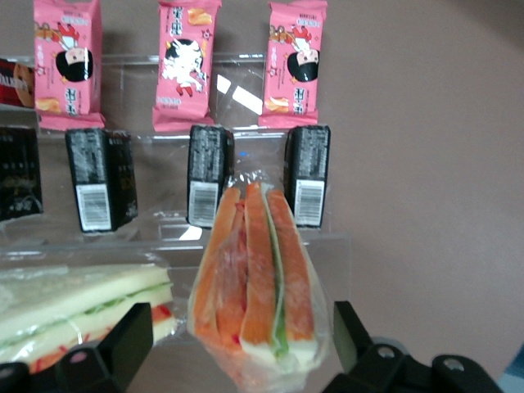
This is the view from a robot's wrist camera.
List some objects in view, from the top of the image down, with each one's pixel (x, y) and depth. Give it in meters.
1. pink snack package: [187, 27]; 0.279 m
2. pink snack package: [295, 29]; 0.283 m
3. pink snack package: [68, 45]; 0.276 m
4. black box with barcode: [307, 147]; 0.220 m
5. black box with barcode: [211, 148]; 0.218 m
6. black box with barcode: [101, 166]; 0.216 m
7. black box with barcode: [20, 192]; 0.239 m
8. clear plastic display rack: [160, 232]; 0.370 m
9. wrapped sandwich: [258, 306]; 0.126 m
10. wrapped sandwich: [45, 313]; 0.165 m

